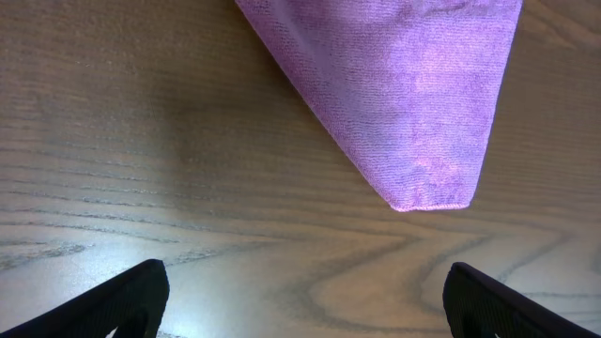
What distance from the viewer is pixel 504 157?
268 millimetres

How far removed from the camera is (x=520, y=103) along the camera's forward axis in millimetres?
271

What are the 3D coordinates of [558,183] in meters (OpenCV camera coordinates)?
(0.252, 0.014, 0.297)

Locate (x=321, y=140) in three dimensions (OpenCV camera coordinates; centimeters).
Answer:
(1.3, -2.0, 20.6)

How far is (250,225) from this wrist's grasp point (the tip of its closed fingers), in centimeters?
10.2

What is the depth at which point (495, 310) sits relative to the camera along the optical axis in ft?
0.23

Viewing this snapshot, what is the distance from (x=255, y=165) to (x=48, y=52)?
0.12 meters

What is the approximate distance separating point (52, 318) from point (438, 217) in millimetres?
245

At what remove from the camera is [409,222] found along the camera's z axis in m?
0.24

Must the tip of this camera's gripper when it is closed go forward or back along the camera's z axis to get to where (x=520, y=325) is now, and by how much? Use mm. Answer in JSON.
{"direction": "back", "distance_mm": 32}

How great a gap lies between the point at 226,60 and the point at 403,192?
14.6cm

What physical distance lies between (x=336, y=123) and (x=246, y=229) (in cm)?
8.8

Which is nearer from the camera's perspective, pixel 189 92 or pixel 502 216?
pixel 189 92

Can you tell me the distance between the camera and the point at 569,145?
0.982 ft

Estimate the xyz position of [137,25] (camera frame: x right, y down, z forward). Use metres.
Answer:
(-0.090, -0.078, 0.164)

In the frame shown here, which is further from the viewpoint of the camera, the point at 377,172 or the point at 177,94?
the point at 377,172

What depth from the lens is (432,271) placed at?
0.25m

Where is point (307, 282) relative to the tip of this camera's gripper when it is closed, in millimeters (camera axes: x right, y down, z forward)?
(4, 44, 114)

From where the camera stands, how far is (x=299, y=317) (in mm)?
208

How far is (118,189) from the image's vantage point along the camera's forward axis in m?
0.17

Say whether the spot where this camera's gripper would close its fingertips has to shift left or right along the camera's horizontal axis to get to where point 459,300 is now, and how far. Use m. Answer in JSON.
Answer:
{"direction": "right", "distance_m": 0.046}

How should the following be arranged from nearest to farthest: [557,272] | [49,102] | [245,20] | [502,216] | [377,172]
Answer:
[49,102] → [245,20] → [377,172] → [502,216] → [557,272]

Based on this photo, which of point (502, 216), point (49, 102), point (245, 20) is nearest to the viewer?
point (49, 102)

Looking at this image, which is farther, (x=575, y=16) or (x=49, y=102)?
(x=575, y=16)

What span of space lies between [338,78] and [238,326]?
0.559 ft

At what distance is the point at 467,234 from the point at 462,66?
0.452ft

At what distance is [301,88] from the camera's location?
7.43 inches
